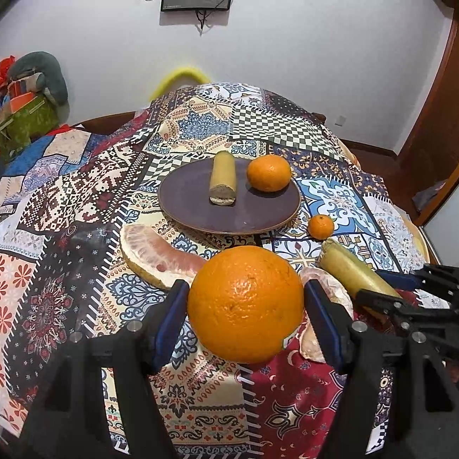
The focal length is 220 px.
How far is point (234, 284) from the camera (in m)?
0.097
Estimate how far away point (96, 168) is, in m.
0.277
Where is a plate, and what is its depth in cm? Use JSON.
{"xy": [191, 198], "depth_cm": 28.3}
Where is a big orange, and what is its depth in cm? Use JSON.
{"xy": [246, 305], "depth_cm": 9.3}
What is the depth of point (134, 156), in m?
0.327
